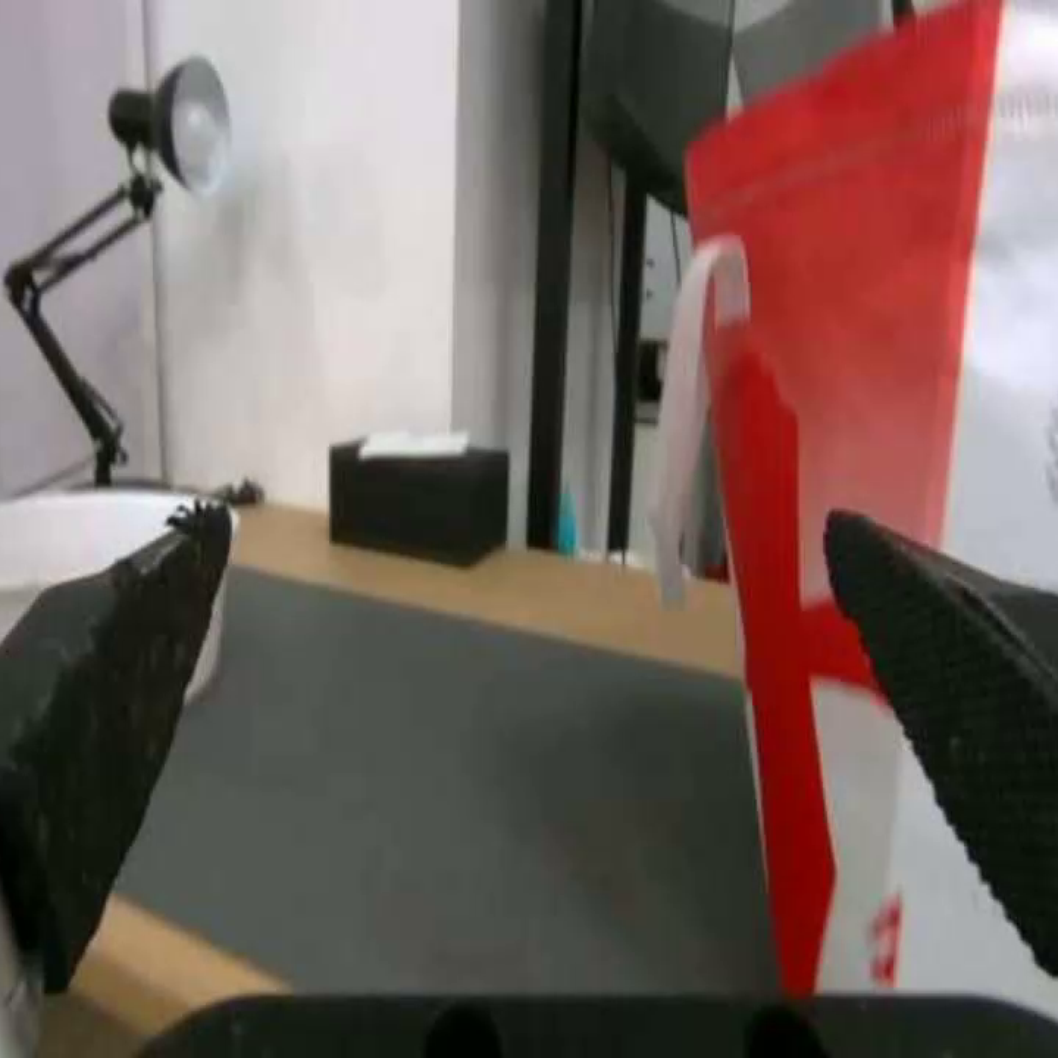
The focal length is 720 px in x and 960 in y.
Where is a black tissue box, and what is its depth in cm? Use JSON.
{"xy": [438, 509], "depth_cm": 86.1}
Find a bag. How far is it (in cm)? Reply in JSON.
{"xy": [933, 347], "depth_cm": 20.9}
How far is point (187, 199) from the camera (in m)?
1.115
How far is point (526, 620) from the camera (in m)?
0.715
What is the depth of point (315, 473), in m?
1.093
